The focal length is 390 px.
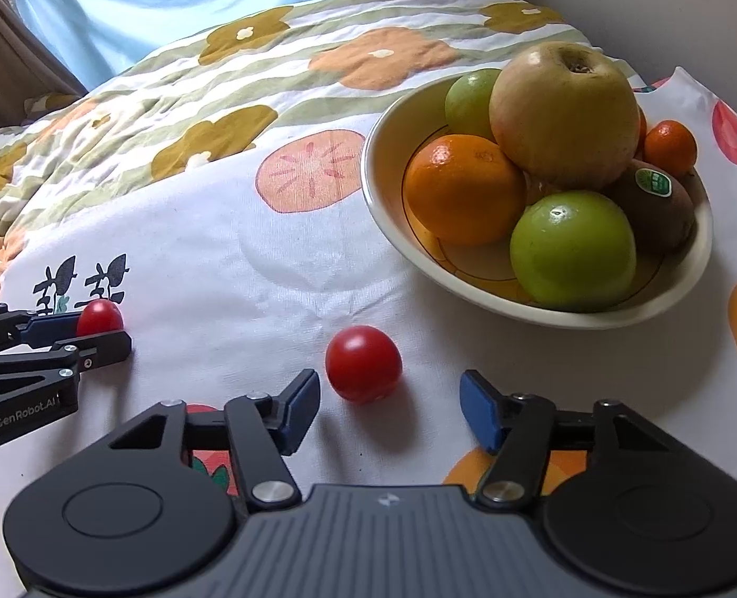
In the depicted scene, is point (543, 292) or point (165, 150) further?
point (165, 150)

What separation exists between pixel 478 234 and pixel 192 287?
0.163m

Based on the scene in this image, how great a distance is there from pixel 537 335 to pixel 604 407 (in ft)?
0.308

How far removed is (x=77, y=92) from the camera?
1.088 metres

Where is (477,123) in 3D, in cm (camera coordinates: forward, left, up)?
(20.7, -6.3, 10.3)

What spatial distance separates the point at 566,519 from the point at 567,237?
0.117 meters

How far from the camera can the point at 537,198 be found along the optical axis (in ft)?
0.531

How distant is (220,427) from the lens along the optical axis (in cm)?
8.5

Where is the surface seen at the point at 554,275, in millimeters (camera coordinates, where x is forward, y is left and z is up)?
(142, -73, 9)

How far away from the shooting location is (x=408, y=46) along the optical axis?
684 mm

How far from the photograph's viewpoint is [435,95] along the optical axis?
0.232 meters

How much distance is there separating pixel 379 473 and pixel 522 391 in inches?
2.81

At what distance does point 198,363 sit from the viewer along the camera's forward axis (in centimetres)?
19.2

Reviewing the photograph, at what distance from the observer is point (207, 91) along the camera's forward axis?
0.733 metres

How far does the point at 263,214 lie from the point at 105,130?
844 millimetres

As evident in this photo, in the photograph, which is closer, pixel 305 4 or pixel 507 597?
pixel 507 597

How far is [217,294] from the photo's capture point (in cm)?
21.3

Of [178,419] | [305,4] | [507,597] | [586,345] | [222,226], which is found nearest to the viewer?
[507,597]

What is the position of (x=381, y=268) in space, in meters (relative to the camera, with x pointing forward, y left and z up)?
(0.204, -0.007, 0.016)

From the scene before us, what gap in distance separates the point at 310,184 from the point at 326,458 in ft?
0.550

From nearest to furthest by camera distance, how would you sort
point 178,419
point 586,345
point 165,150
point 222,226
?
point 178,419 → point 586,345 → point 222,226 → point 165,150

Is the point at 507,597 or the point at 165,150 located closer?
the point at 507,597

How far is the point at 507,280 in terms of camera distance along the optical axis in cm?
17.9
